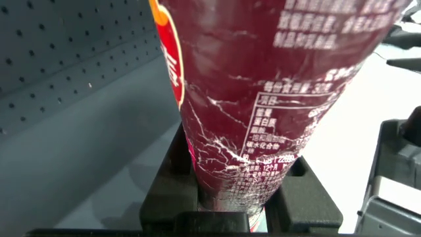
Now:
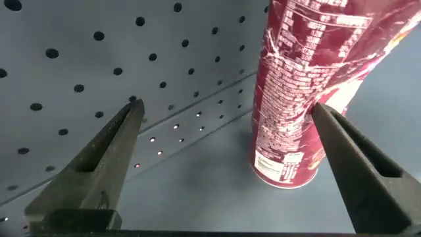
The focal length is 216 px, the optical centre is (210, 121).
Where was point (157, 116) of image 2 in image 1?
[52, 68]
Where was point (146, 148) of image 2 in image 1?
[47, 94]
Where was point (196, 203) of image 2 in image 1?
[90, 122]
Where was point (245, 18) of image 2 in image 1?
[98, 8]
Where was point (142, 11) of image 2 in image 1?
out of view
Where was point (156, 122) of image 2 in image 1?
[52, 73]
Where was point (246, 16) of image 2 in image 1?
[99, 7]
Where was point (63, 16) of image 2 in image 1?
out of view
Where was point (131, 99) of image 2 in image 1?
[31, 53]
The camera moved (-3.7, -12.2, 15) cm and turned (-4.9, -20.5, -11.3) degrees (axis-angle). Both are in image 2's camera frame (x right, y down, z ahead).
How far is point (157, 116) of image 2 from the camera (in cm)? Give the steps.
Same point in image 1: (52, 68)
Lens distortion: small
Corrected for the turn = (52, 68) rotated by (4.9, 20.5, 11.3) degrees = (159, 39)
Disparity in y = 39 - 116 = -77 px
Pixels from centre = 39 - 121 = -82 px
Depth = (focal length * move down - pixels from centre * move ahead) / disparity = (216 * (-12.2) - (-82) * 15) / (-77) = (-2635.2 - (-1230)) / (-77) = -1405.2 / (-77) = 18.2 cm
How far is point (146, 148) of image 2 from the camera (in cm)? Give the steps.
Same point in image 1: (47, 94)
Lens distortion: small
Corrected for the turn = (47, 94) rotated by (4.9, 20.5, 11.3) degrees = (152, 61)
Disparity in y = 61 - 148 = -87 px
Pixels from centre = 61 - 121 = -60 px
Depth = (focal length * move down - pixels from centre * move ahead) / disparity = (216 * (-12.2) - (-60) * 15) / (-87) = (-2635.2 - (-900)) / (-87) = -1735.2 / (-87) = 19.9 cm
